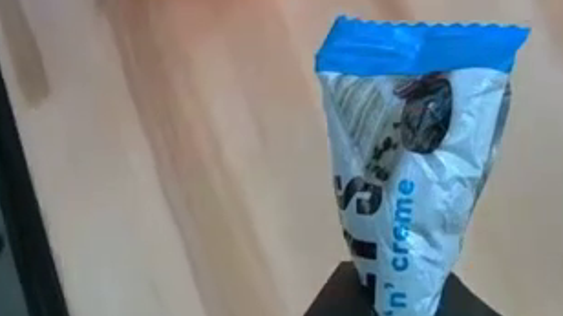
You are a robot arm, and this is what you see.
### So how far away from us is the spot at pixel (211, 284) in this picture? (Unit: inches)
10 in

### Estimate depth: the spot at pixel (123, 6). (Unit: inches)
11 in

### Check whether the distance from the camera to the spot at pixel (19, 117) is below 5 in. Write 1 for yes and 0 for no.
0

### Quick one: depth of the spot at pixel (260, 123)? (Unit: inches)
10 in

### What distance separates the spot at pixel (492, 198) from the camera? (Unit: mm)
211 mm

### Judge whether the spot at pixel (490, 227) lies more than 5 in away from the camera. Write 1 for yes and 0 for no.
1

